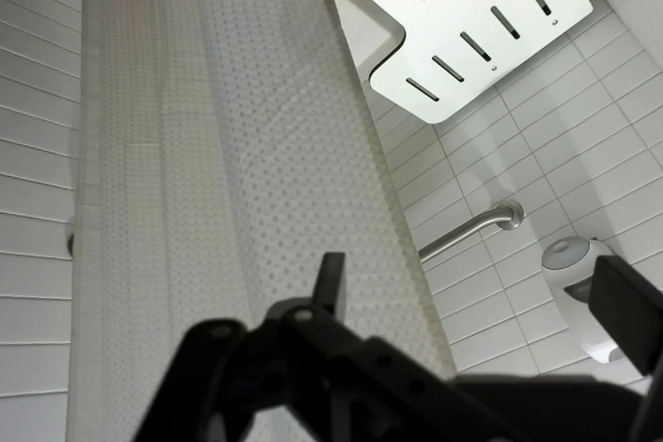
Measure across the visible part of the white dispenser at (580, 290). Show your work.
Actual size ≈ 25.3 cm
Edges: (576, 236), (586, 353)
Size in pixels = √((586 − 576)² + (353 − 236)²) = 117 px
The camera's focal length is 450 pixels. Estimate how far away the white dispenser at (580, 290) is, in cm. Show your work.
Depth = focal length × actual size ÷ size in pixels = 450 × 25.3 ÷ 117 = 97.3 cm
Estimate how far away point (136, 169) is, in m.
0.560
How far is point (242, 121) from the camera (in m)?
0.325
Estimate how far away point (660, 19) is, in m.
0.785
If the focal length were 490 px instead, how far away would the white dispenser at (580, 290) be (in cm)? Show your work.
Depth = focal length × actual size ÷ size in pixels = 490 × 25.3 ÷ 117 = 106.0 cm
